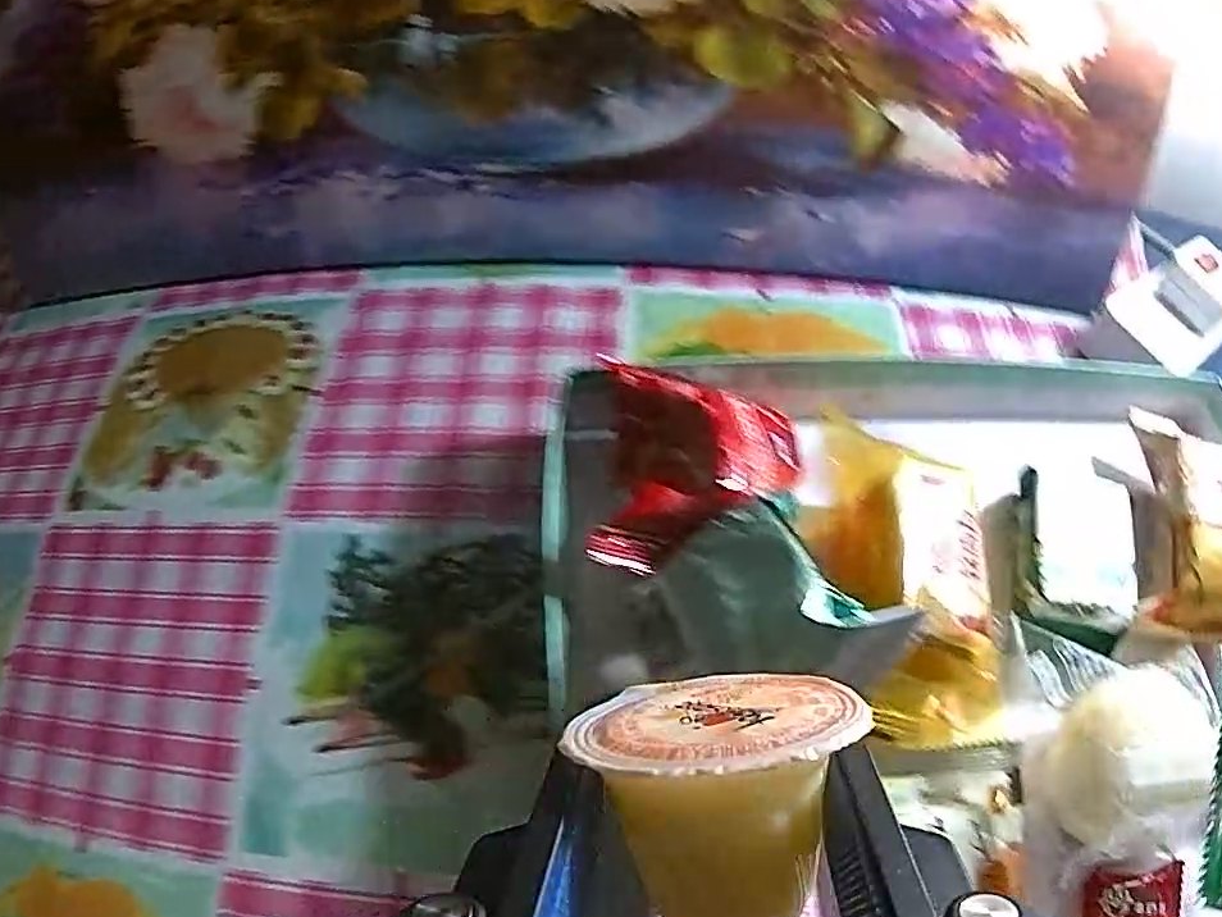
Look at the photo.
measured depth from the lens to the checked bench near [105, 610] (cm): 23.5
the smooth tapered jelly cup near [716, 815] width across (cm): 4.2
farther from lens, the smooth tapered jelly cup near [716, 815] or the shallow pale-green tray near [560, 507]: shallow pale-green tray
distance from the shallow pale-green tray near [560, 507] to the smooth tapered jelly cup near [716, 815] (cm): 15.3
